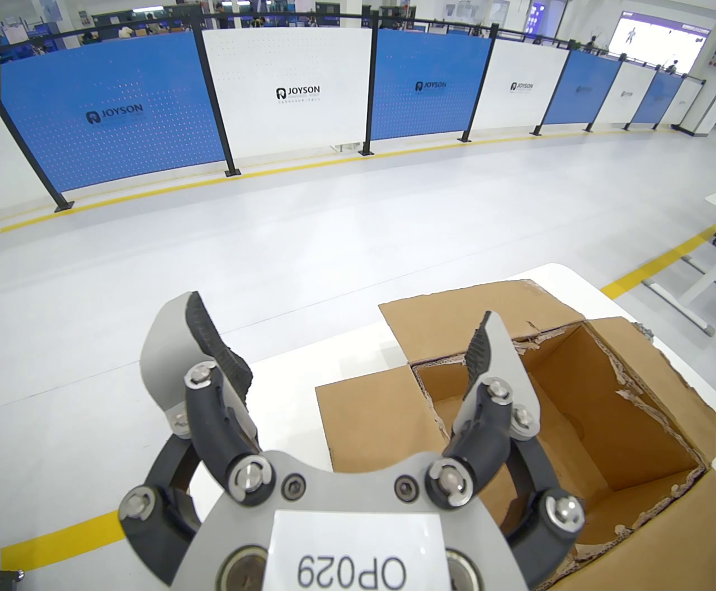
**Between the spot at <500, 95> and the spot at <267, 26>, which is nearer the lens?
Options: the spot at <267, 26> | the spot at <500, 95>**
the spot at <267, 26>

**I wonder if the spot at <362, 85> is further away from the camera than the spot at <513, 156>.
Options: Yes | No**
No

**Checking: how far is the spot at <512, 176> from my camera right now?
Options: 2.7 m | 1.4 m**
2.7 m

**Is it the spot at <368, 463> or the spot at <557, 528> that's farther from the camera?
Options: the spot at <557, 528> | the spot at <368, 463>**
the spot at <368, 463>

